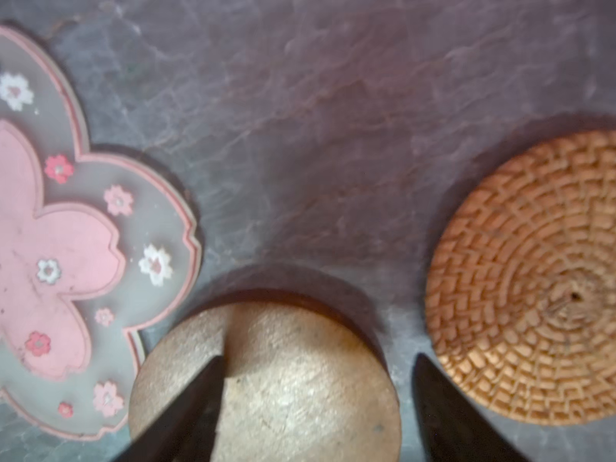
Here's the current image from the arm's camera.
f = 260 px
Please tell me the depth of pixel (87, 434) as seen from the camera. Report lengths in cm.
~12.1 centimetres.
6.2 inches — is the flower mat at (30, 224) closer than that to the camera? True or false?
True.
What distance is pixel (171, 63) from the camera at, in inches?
~3.6 inches.
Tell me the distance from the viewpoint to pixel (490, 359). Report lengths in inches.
~4.0 inches.
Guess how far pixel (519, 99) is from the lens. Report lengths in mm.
~87 millimetres.
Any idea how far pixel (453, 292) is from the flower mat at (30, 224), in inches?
~6.5 inches.
